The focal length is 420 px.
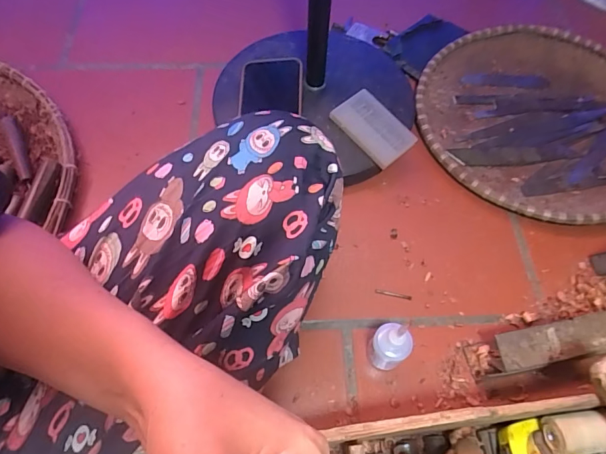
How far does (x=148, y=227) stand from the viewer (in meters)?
0.313

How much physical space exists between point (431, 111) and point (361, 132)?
0.129m

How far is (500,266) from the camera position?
0.484 metres

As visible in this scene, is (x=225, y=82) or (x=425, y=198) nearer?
(x=425, y=198)

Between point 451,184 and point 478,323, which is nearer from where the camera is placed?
point 478,323

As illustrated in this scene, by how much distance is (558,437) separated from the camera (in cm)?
32.0

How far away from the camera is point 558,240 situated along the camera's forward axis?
501 millimetres

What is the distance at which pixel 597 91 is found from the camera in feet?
1.961

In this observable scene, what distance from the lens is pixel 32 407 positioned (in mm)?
280

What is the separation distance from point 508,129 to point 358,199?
0.234m

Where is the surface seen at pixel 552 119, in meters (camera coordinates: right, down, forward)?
(0.343, -0.148, 0.582)

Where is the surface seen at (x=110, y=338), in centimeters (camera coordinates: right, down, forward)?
(-9.8, 5.7, 21.5)

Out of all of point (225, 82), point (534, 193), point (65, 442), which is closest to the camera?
point (65, 442)

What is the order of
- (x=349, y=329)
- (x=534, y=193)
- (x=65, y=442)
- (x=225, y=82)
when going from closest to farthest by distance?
(x=65, y=442), (x=349, y=329), (x=534, y=193), (x=225, y=82)

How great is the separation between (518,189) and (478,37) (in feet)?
0.833

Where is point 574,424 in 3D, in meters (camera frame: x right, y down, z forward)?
(0.206, 0.150, 0.321)

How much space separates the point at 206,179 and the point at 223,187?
0.017 meters

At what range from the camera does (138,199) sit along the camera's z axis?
1.074 ft

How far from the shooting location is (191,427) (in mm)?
173

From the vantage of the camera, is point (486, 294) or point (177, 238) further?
point (486, 294)

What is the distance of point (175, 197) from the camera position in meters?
0.320

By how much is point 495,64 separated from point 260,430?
2.058 feet

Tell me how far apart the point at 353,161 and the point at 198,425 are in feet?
1.288
